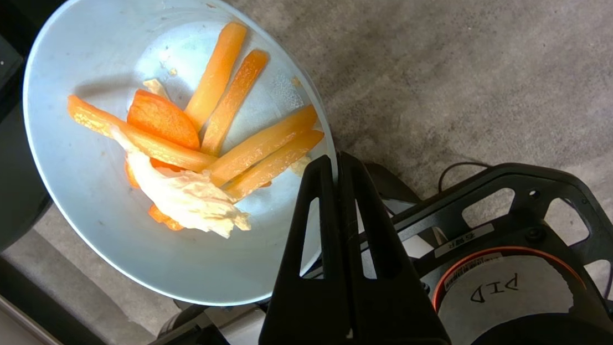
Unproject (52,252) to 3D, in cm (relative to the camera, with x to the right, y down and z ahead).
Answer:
(-73.3, 23.1, 101.4)

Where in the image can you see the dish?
(116, 212)

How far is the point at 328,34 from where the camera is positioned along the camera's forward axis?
671 millimetres

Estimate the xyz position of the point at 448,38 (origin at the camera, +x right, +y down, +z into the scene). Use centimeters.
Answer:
(25.7, -24.2, 64.6)

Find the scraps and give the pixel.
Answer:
[210, 140]

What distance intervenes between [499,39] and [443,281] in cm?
57.0

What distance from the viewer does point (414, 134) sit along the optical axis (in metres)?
0.728

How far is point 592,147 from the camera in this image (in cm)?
69.4

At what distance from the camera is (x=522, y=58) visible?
644 millimetres

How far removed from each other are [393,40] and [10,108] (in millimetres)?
577

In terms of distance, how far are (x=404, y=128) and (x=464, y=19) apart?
0.721 feet

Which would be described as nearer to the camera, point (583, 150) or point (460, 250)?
point (460, 250)

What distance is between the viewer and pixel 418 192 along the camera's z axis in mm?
782

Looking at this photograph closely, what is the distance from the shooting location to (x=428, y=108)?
0.702 meters

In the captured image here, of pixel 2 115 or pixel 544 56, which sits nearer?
pixel 2 115

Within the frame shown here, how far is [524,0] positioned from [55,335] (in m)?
1.448

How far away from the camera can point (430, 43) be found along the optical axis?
0.653 meters

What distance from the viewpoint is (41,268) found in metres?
1.050
